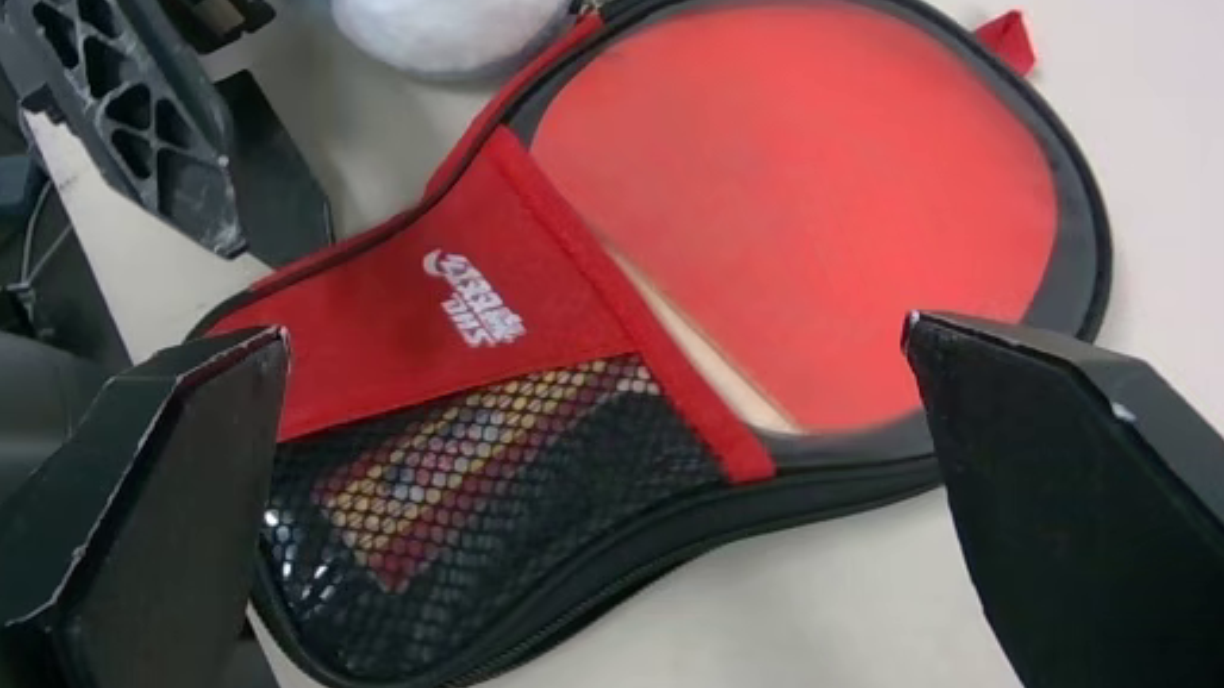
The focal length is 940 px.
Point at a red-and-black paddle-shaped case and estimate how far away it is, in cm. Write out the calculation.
Position in the image: (456, 305)
Edge pixels: (533, 62), (738, 536)
Span in the image = √((738 − 533)² + (536 − 62)²) = 516 px
True span ≈ 15.0 cm
Depth = focal length × true span / span in the image = 940 × 15.0 / 516 = 27.3 cm
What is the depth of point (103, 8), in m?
0.206
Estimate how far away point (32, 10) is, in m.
0.208
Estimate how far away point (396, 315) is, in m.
0.250
